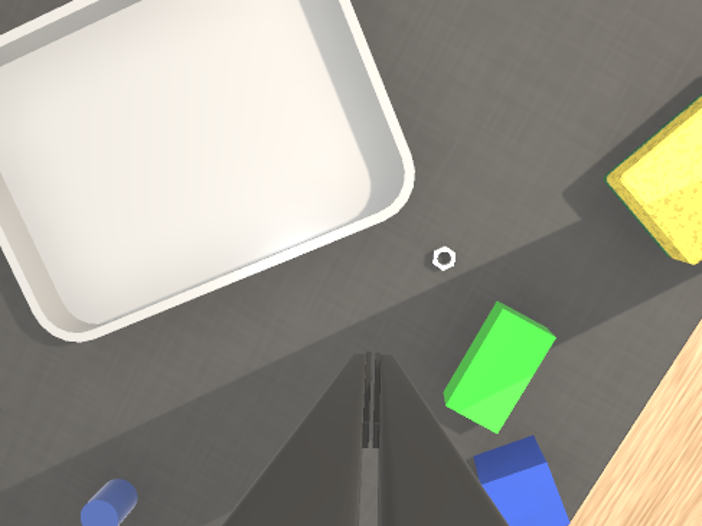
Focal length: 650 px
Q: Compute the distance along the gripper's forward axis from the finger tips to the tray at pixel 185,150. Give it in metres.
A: About 0.256 metres.
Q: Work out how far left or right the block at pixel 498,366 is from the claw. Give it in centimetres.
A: 7.1 centimetres to the right.
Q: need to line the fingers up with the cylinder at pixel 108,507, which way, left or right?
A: Left.
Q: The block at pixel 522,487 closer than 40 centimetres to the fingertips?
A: Yes.
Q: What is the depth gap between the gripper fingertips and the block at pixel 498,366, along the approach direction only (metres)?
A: About 0.192 metres.
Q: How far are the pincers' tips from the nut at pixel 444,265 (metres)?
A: About 0.242 metres.
